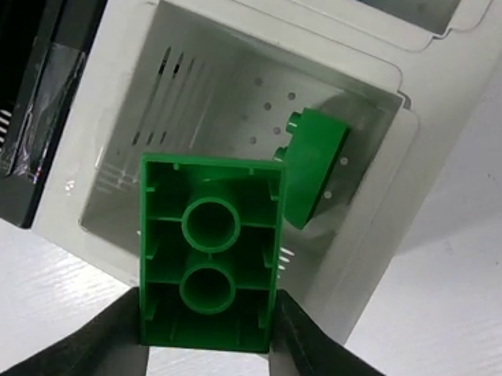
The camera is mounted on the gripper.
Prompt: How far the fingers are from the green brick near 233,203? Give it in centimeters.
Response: 3.5 cm in a straight line.

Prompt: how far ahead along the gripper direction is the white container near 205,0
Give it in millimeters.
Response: Something like 63 mm.

